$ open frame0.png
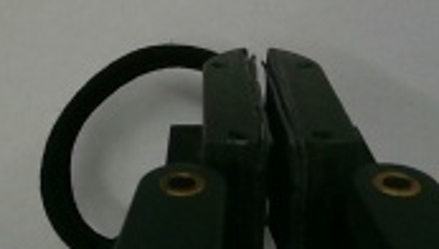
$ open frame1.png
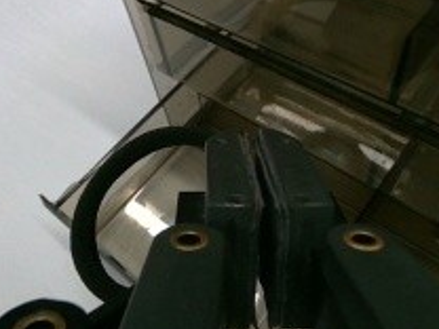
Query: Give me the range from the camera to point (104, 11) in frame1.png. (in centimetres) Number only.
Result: 24.0
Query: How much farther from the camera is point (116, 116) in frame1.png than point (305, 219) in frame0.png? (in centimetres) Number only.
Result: 12.2
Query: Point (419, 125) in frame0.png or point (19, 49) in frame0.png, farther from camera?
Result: point (19, 49) in frame0.png
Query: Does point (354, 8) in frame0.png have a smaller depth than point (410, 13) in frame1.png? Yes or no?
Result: No.
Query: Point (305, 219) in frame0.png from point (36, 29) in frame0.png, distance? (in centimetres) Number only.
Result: 9.7
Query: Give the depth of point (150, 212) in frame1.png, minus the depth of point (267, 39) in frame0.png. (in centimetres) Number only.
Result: 3.7
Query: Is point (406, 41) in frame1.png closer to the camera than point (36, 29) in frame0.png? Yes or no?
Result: Yes.
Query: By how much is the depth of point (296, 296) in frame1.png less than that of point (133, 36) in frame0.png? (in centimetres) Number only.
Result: 5.9
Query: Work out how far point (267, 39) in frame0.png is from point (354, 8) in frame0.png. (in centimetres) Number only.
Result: 2.2
